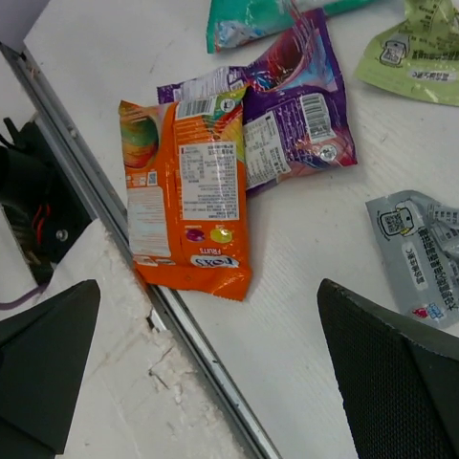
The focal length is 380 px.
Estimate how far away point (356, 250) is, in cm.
27.2
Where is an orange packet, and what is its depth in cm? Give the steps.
Position in the image: (184, 147)
Endpoints: (182, 101), (188, 289)
Apparent span = √((188 - 182)² + (289 - 101)²) = 188 px
True span ≈ 15.8 cm
Depth = focal length · true span / apparent span = 380 · 15.8 / 188 = 31.9 cm
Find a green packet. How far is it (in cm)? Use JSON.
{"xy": [429, 59], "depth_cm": 26.2}
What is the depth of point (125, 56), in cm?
43.4
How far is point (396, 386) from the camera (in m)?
0.087
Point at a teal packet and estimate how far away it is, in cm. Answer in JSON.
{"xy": [236, 21], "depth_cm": 33.0}
